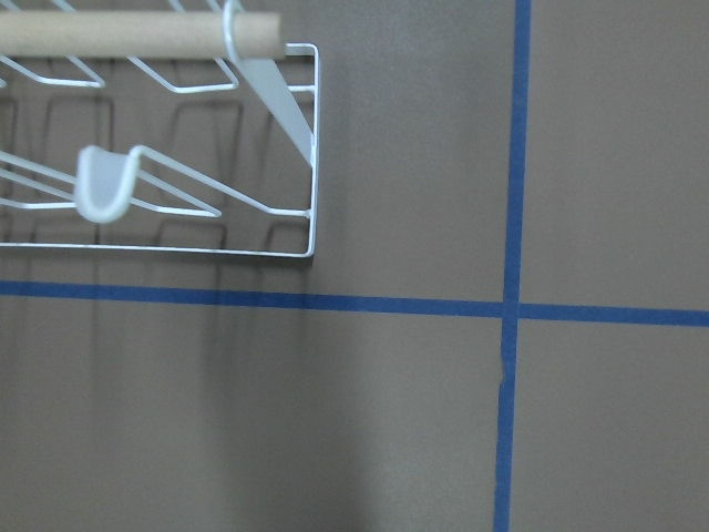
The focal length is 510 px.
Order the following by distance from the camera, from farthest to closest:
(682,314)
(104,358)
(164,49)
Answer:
(104,358) → (682,314) → (164,49)

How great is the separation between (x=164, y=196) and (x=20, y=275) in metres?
0.111

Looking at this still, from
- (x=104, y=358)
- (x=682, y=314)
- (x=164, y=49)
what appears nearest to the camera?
(x=164, y=49)

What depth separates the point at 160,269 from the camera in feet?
1.089

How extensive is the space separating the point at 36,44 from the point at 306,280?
197mm

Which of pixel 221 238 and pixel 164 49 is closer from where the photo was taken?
pixel 164 49

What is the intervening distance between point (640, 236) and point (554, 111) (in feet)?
0.307

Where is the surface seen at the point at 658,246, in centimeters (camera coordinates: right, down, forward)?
(18.6, -1.1, 31.4)

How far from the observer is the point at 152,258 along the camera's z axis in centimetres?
33.2

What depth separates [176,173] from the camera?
33.0cm

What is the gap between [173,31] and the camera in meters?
0.154

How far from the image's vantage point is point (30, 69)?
33.2cm

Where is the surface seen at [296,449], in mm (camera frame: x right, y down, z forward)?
(-38, 118, 327)

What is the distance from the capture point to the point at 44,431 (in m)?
0.336

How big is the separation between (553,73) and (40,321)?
1.202 ft

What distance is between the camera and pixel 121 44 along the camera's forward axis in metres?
0.158

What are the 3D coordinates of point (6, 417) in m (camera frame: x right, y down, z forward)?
(-0.232, 0.101, 0.338)

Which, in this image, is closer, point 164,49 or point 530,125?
point 164,49

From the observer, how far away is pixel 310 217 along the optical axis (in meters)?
0.315

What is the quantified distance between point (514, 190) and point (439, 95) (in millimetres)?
76

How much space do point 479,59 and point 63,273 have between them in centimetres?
30.1

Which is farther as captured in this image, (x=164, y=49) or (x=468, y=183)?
(x=468, y=183)

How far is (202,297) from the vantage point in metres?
0.330
